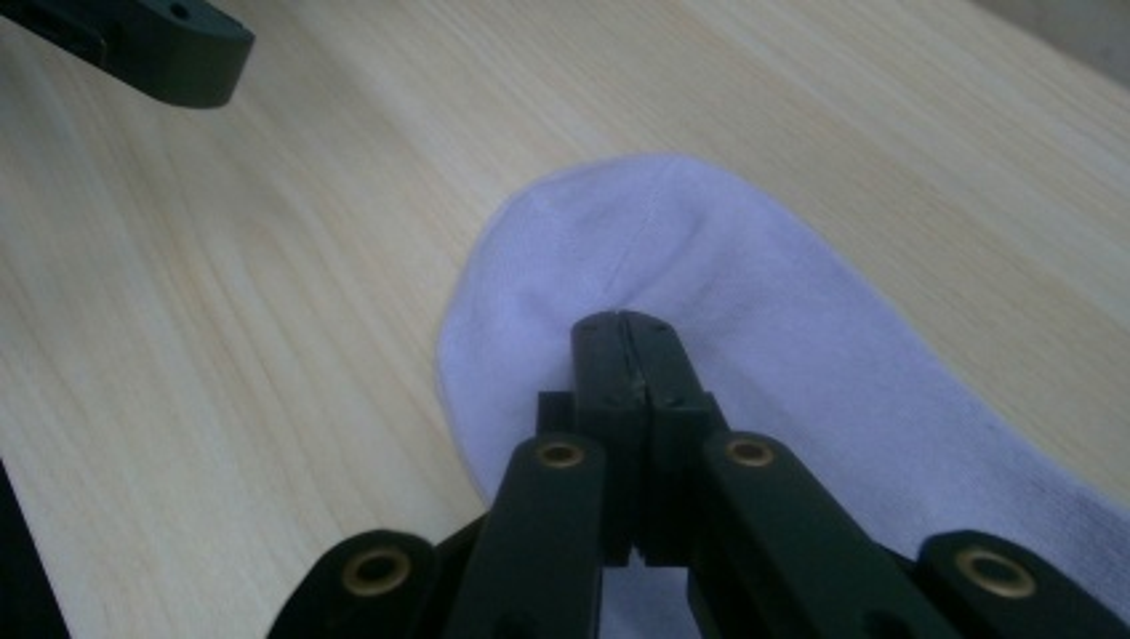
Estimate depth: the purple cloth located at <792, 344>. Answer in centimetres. 11.7 centimeters
